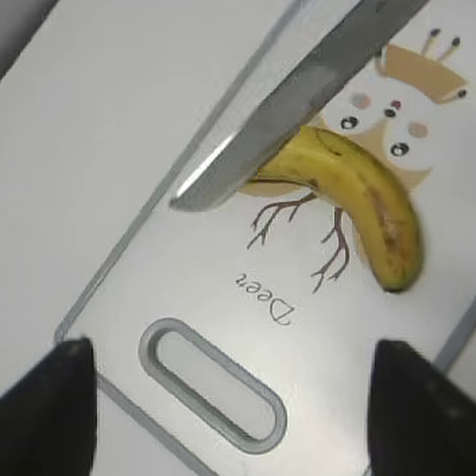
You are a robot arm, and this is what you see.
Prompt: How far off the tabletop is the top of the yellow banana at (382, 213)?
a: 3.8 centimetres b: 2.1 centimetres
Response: a

